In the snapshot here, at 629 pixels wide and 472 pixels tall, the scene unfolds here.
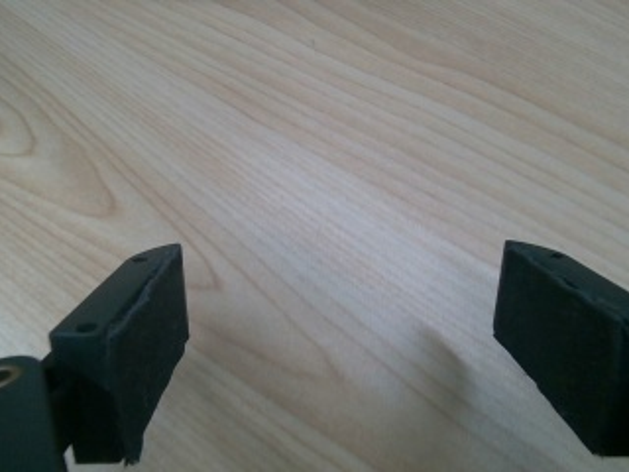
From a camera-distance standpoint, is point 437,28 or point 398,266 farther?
point 437,28

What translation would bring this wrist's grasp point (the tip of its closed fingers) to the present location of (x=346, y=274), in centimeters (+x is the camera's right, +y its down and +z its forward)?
(0.3, 0.5, 1.0)

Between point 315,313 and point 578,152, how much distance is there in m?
0.115

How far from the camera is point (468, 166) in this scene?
14.7 centimetres

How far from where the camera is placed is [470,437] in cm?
10.5

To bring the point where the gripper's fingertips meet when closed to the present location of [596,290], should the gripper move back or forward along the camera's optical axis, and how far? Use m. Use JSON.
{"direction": "back", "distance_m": 0.040}

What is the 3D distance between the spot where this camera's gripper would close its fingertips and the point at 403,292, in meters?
0.023

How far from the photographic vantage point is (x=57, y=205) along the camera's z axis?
125 millimetres

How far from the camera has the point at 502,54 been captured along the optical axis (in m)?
0.179

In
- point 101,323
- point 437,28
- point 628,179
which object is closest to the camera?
point 101,323

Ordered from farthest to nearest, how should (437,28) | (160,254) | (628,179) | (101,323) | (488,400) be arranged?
(437,28), (628,179), (488,400), (160,254), (101,323)

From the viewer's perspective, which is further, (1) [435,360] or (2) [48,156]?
(2) [48,156]

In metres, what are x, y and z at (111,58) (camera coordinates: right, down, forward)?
(-0.076, -0.066, 0.157)

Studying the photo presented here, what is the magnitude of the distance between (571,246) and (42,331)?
0.505ft

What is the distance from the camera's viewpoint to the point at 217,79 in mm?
156

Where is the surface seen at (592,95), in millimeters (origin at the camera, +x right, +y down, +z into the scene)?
(111, -56, 171)

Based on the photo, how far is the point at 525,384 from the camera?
0.112m

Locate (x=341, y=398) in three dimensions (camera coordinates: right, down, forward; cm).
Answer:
(0.7, 4.0, 10.6)

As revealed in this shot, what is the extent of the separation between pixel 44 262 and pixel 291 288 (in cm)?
6.9

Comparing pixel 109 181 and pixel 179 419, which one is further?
pixel 109 181

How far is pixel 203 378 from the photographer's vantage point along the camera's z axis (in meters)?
0.105

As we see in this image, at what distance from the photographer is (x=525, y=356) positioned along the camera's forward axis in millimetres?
86

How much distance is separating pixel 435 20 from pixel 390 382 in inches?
6.12

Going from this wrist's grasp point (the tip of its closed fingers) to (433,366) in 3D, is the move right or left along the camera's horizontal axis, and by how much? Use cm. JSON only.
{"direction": "right", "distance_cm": 2.5}

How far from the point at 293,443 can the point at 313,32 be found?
15.2 cm

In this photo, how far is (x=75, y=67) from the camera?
153 mm

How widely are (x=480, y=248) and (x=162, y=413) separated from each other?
10.0cm
